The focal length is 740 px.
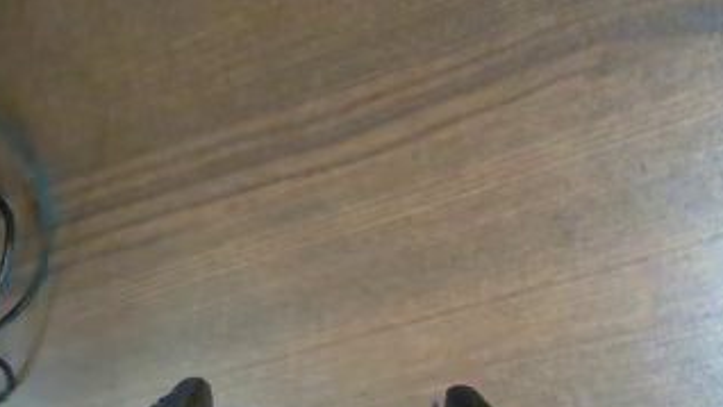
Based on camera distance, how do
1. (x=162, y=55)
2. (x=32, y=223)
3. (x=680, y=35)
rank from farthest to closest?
(x=32, y=223) > (x=162, y=55) > (x=680, y=35)

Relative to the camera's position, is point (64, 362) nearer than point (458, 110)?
No

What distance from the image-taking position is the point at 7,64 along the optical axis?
0.304m

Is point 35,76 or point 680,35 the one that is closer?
point 680,35

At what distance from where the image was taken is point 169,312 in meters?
0.327

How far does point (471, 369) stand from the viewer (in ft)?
1.021

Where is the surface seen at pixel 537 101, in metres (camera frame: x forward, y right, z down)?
(0.273, 0.065, -0.038)

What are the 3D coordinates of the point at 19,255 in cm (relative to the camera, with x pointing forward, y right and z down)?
(33.2, -15.6, 2.4)

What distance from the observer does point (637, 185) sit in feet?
0.907

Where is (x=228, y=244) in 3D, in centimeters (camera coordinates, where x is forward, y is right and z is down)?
(31.2, -5.6, 1.7)

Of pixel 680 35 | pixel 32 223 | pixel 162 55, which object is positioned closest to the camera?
pixel 680 35

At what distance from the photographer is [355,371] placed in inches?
12.61

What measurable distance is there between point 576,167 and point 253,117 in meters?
0.126

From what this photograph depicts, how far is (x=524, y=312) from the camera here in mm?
299

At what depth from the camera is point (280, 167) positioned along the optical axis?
0.297m

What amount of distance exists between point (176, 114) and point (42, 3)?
7.2cm

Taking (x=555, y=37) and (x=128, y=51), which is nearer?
(x=555, y=37)

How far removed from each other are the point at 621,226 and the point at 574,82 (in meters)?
0.058

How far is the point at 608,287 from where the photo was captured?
0.290 meters

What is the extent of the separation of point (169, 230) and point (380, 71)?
4.51 inches

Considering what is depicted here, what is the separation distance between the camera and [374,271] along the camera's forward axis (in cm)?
30.5

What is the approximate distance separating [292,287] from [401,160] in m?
0.073
